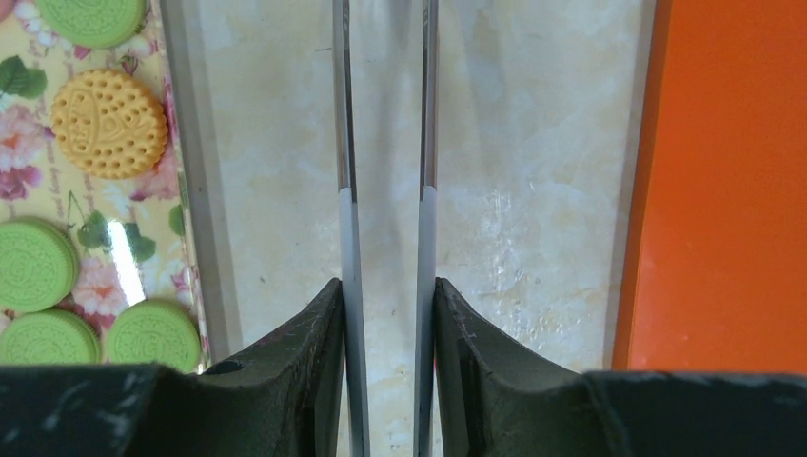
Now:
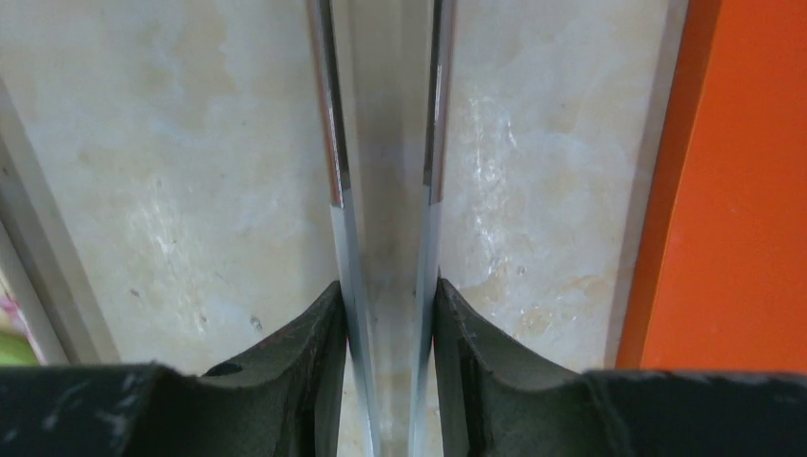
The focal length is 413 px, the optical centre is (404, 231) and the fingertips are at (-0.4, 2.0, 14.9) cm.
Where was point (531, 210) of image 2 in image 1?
[545, 236]
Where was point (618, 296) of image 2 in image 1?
[610, 306]
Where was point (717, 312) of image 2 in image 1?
[685, 323]
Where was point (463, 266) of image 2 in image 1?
[497, 275]
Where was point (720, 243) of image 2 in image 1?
[682, 268]
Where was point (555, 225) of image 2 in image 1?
[562, 248]
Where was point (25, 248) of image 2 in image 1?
[199, 242]
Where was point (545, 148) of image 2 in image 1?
[554, 193]
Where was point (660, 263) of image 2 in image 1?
[636, 281]
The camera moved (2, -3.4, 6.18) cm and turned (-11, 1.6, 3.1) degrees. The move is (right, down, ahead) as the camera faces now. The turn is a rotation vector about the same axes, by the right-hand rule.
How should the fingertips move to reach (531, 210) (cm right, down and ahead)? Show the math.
Same point in image 1: (545, 236)
Lens distortion: small
Without the rotation = (545, 236) rotated by (11, -1.6, -3.1) degrees = (533, 149)
Parallax in y = 149 − 210 = -61 px
Pixels from centre = 149 − 231 = -82 px
Depth = (focal length × move down − pixels from centre × move ahead) ÷ parallax = (413 × (-3.4) − (-82) × 6.18) ÷ (-61) = (-1404.2 − (-506.76)) ÷ (-61) = -897.44 ÷ (-61) = 14.7 cm
Right of the camera = (x − centre x) × depth ÷ focal length = (531 − 404) × 14.7 ÷ 413 = 4.5 cm
Down from the camera = (y − centre y) × depth ÷ focal length = (210 − 231) × 14.7 ÷ 413 = -0.7 cm
Offset = (right, down, depth) − fingertips = (4.5, -0.7, 14.7) − (-0.4, 2.0, 14.9) = (4.9, -2.7, -0.2) cm
Is that point where the fingertips would close? no
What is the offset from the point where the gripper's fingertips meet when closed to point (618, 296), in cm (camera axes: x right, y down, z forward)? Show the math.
Same point in image 1: (610, 306)
Lens distortion: small
Without the rotation = (610, 306) rotated by (11, -1.6, -3.1) degrees = (595, 215)
Parallax in y = 215 − 296 = -81 px
Pixels from centre = 215 − 231 = -16 px
Depth = (focal length × move down − pixels from centre × move ahead) ÷ parallax = (413 × (-3.4) − (-16) × 6.18) ÷ (-81) = (-1404.2 − (-98.88)) ÷ (-81) = -1305.32 ÷ (-81) = 16.1 cm
Right of the camera = (x − centre x) × depth ÷ focal length = (618 − 404) × 16.1 ÷ 413 = 8.3 cm
Down from the camera = (y − centre y) × depth ÷ focal length = (296 − 231) × 16.1 ÷ 413 = 2.5 cm
Offset = (right, down, depth) − fingertips = (8.3, 2.5, 16.1) − (-0.4, 2.0, 14.9) = (8.7, 0.5, 1.2) cm
Is that point where the fingertips would close? no
